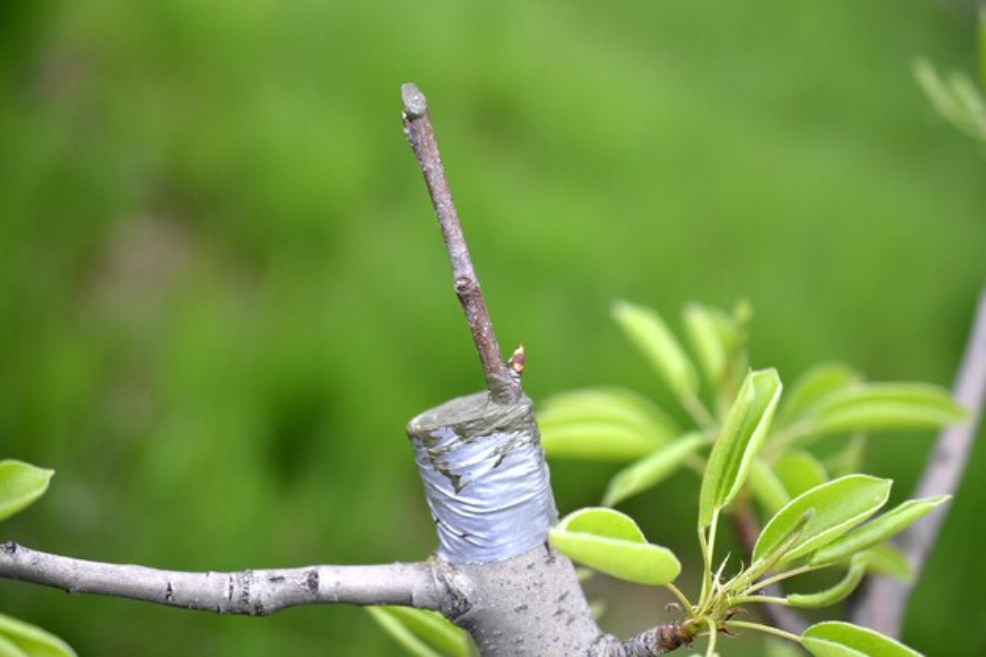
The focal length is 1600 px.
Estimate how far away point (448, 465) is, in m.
0.405
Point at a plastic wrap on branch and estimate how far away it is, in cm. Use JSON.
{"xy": [484, 478], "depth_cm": 40.4}
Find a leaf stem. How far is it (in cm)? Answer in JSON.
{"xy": [764, 629], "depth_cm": 41.2}
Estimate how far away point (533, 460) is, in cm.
40.8
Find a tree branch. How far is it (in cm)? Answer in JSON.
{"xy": [457, 244], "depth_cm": 38.9}
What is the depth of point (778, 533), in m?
0.426
